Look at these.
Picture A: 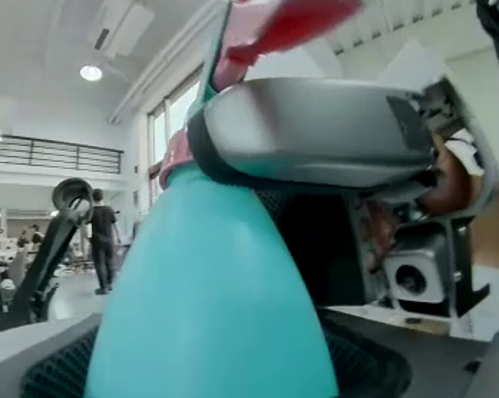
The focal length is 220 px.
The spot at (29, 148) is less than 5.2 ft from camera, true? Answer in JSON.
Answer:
{"answer": false}
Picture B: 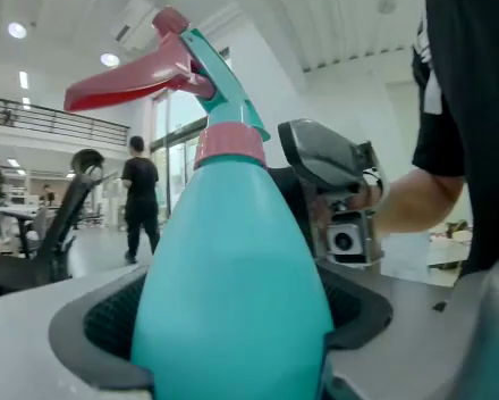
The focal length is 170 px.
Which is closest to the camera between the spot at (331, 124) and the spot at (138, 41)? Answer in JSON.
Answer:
{"answer": "spot at (331, 124)"}
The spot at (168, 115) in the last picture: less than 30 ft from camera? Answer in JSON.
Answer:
{"answer": true}
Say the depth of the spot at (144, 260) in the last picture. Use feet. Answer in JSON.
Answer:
{"answer_ft": 7.2}
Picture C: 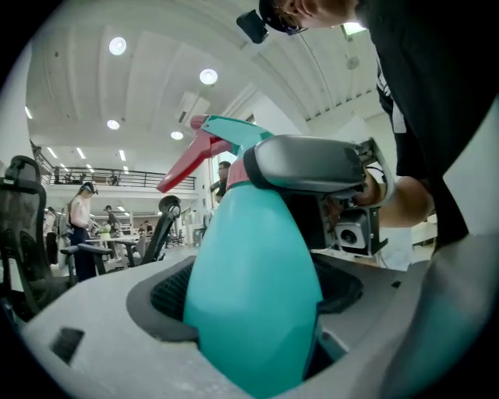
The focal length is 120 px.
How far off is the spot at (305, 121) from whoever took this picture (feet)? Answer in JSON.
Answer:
{"answer_ft": 6.6}
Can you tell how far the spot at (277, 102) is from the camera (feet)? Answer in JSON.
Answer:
{"answer_ft": 4.4}
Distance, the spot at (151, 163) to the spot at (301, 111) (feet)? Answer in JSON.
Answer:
{"answer_ft": 19.7}
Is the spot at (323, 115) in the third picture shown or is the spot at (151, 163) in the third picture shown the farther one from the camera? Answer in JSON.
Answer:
{"answer": "spot at (151, 163) in the third picture shown"}
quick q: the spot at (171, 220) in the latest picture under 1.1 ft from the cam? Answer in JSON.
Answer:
{"answer": false}
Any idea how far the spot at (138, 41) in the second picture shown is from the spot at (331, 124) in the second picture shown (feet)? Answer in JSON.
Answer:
{"answer_ft": 16.3}
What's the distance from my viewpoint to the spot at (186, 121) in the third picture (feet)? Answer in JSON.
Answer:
{"answer_ft": 12.4}
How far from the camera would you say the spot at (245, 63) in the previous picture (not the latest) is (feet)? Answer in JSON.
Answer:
{"answer_ft": 8.7}
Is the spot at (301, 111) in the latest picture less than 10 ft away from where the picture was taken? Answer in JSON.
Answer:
{"answer": true}
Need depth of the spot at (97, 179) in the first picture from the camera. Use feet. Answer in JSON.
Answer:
{"answer_ft": 15.4}
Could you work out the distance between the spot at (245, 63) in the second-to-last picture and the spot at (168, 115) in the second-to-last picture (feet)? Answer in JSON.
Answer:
{"answer_ft": 8.9}
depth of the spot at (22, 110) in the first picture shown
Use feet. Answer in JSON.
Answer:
{"answer_ft": 10.7}
